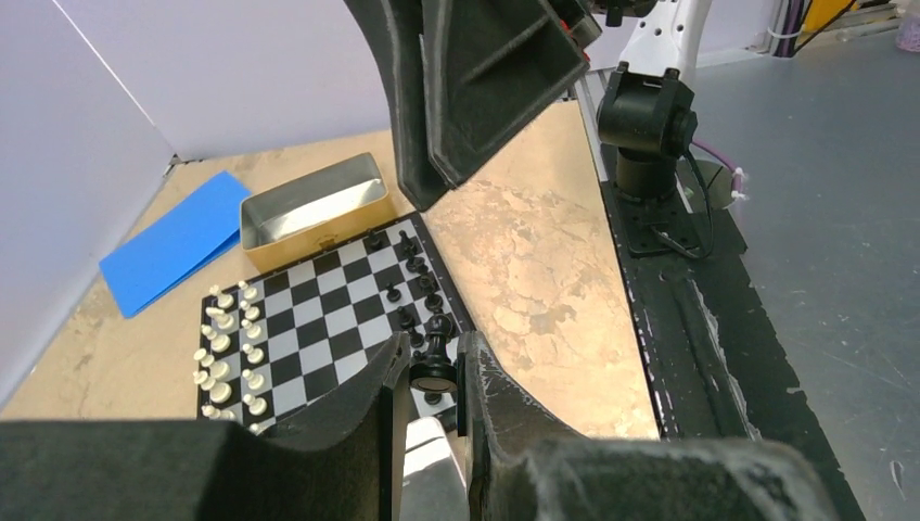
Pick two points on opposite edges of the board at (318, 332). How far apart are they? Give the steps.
Physical size ≈ 24.6 cm
Opposite edges: (230, 368), (450, 279)
Size in the image = √((450 − 230)² + (368 − 279)²) = 237 px
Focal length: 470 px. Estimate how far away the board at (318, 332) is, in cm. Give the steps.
Depth = focal length × physical size / size in the image = 470 × 24.6 / 237 = 48.8 cm
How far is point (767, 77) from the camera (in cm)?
64.2
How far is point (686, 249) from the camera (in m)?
0.473
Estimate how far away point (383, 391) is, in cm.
9.5
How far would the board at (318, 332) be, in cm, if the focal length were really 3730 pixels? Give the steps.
Depth = focal length × physical size / size in the image = 3730 × 24.6 / 237 = 387.2 cm
